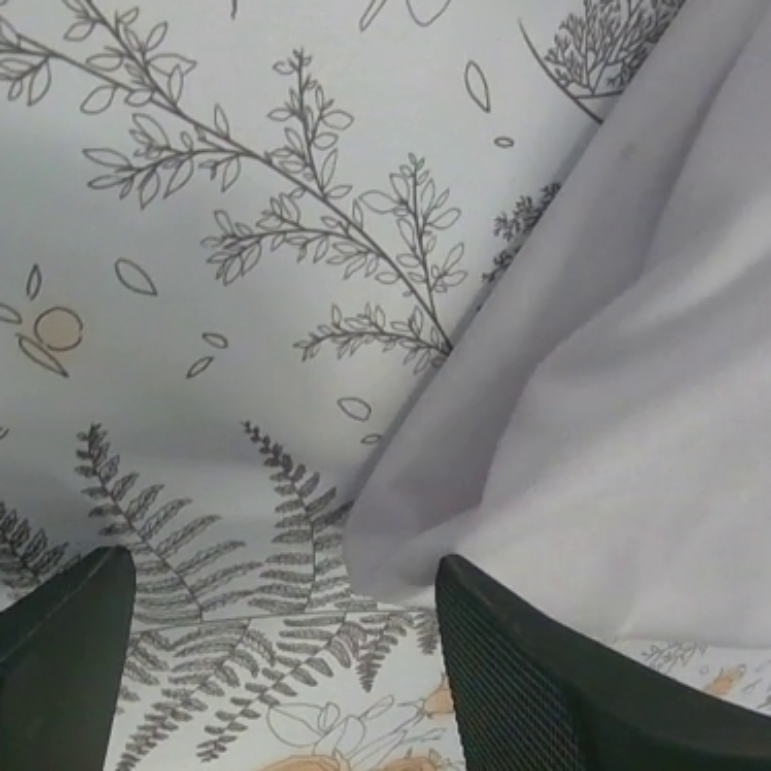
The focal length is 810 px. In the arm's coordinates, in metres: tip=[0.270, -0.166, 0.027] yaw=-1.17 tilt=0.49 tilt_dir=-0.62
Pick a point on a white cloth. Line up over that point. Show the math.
White cloth: at (687, 431)
Where the gripper would land: (245, 517)
Gap right in the image ≈ 0.082 m
Gap up in the image ≈ 0.015 m
Image right, in the arm's axes = (cos(yaw), sin(yaw)) = (cos(-1.17), sin(-1.17)) = (0.390, -0.921)
Image up, in the arm's axes = (-sin(yaw), cos(yaw)) = (0.921, 0.390)
Move = gap right × image right + gap up × image up = 0.082 × (0.390, -0.921) + 0.015 × (0.921, 0.390) = (0.046, -0.070) m
Target = tip + move = (0.270, -0.166) + (0.046, -0.070) = (0.316, -0.236) m
Length of the move = √(0.046² + (-0.070)²) = 0.084 m
Lined up before the move (within 0.02 m)? 0.084 ≥ 0.02, so no
